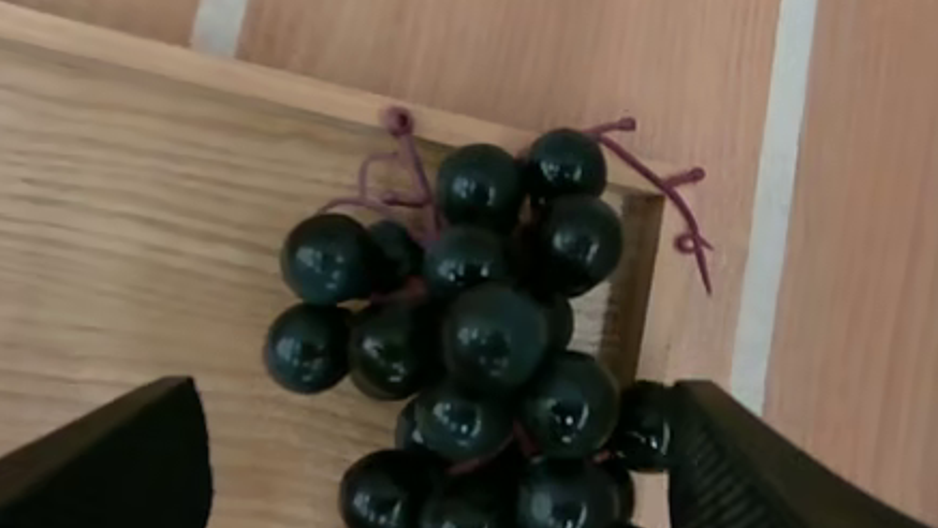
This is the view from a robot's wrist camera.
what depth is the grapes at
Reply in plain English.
The range from the camera to the grapes is 16.0 cm.

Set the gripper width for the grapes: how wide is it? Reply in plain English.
Edge to edge, the grapes span 2.1 cm.

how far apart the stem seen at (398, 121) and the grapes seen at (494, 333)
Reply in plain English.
The estimated distance from the grapes to the stem is 6.6 cm.

